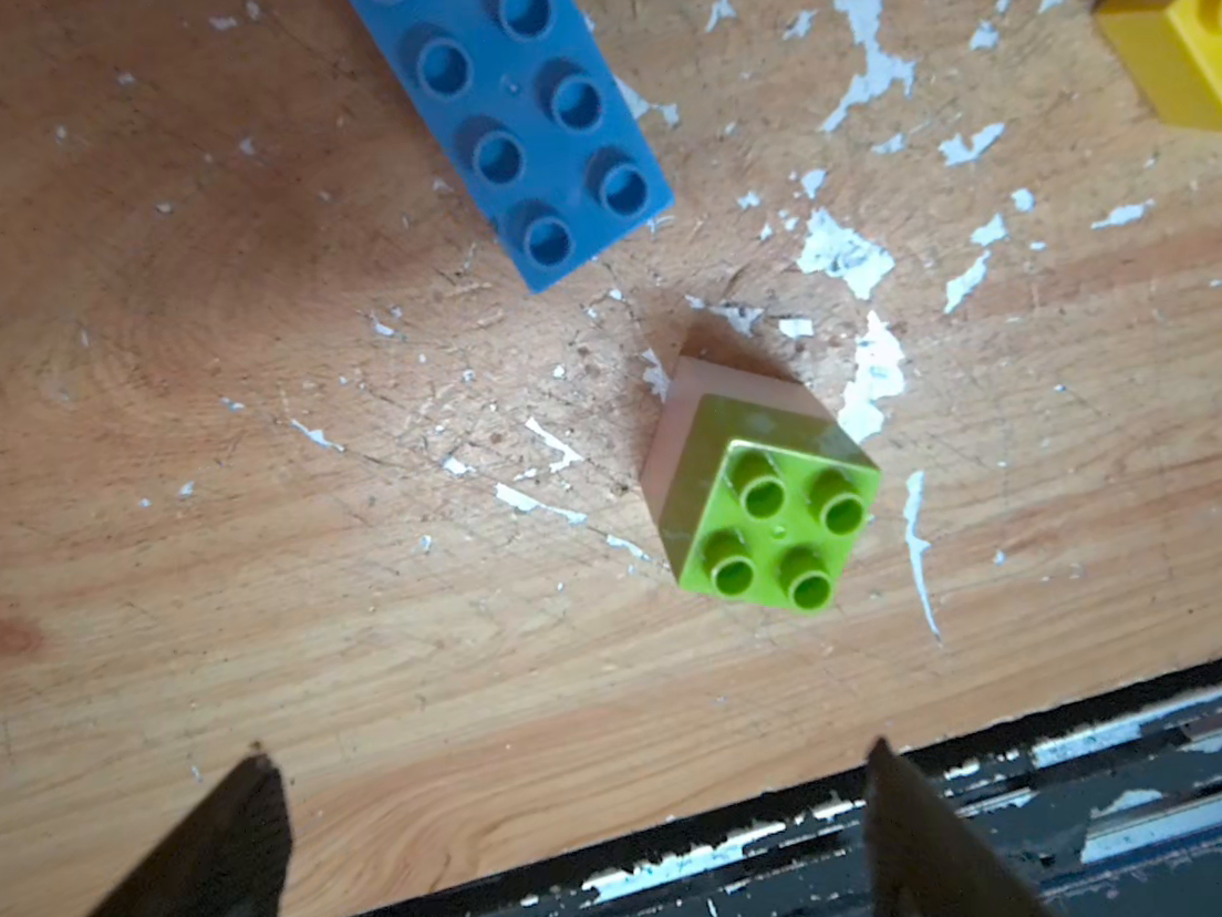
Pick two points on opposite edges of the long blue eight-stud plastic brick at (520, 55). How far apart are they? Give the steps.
True size ~ 3.1 cm
Edge pixels: (422, 116), (583, 18)
Apparent size = sqrt((583 - 422)**2 + (116 - 18)**2) = 188 px
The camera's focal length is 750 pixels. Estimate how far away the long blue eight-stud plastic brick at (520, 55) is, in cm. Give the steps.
Distance from the camera = focal length * true size / apparent size = 750 * 3.1 / 188 = 12.4 cm
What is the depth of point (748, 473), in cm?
13.4
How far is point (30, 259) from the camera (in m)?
0.148
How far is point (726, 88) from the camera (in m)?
0.150
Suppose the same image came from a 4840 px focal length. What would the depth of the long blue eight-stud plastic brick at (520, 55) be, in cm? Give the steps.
Distance from the camera = focal length * true size / apparent size = 4840 * 3.1 / 188 = 79.8 cm
